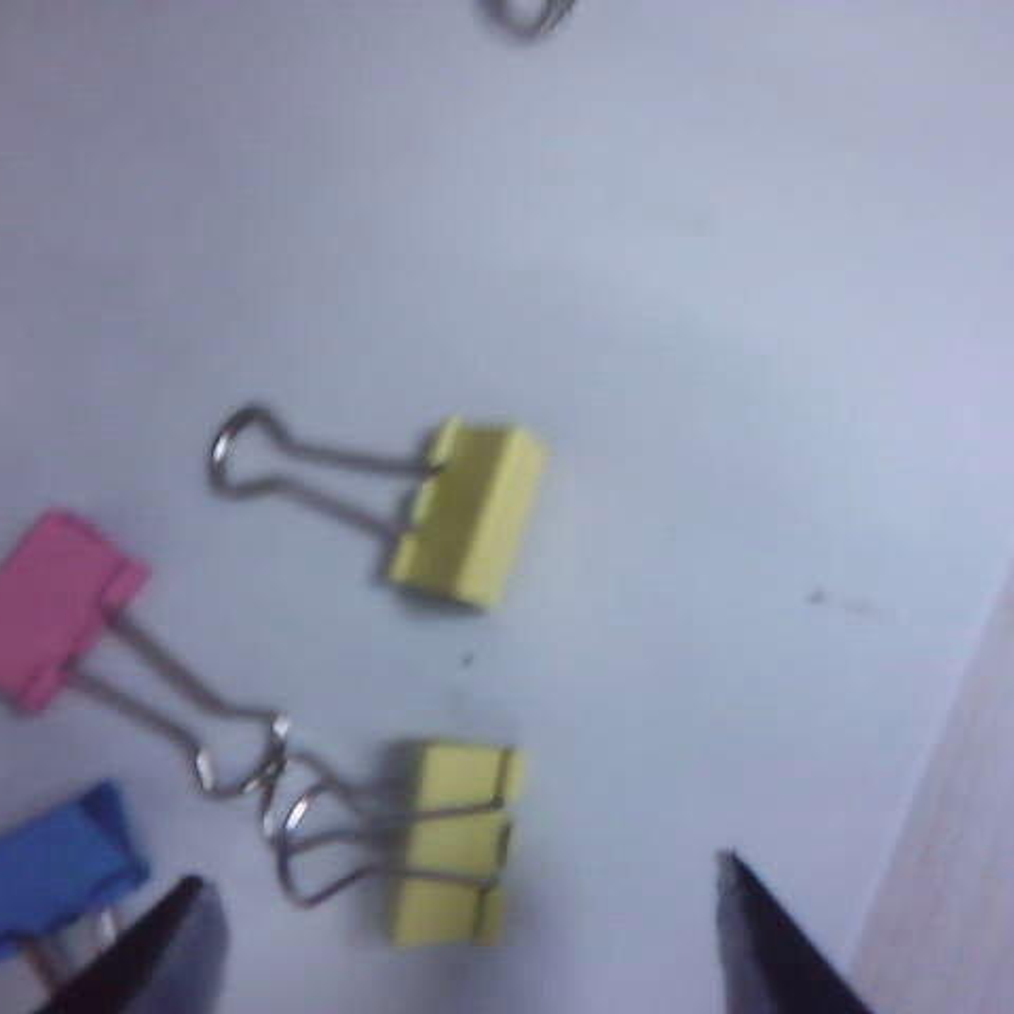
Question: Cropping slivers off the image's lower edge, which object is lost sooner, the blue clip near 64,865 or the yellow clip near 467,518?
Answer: the blue clip

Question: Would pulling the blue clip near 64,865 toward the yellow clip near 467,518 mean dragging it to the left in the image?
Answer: no

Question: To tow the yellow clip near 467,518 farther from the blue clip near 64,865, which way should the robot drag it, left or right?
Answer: right

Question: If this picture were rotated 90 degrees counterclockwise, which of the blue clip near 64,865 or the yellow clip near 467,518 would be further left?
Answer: the yellow clip

